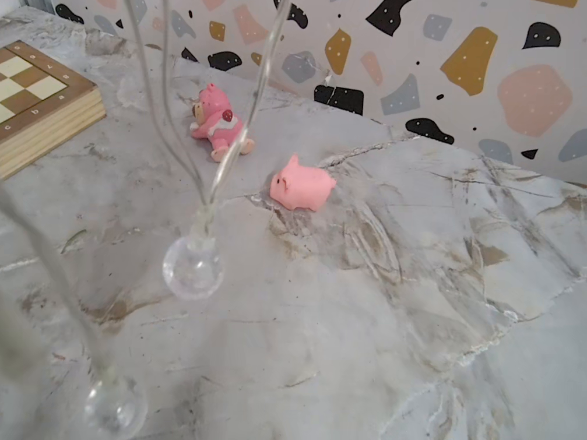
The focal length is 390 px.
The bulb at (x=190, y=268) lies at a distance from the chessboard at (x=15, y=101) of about 21.3 centimetres.
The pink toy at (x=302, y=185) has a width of 4.0 centimetres.
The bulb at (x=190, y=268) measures 4.0 centimetres across.
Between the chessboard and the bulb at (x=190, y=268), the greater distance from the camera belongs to the chessboard.
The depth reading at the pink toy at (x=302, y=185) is 28.9 centimetres.
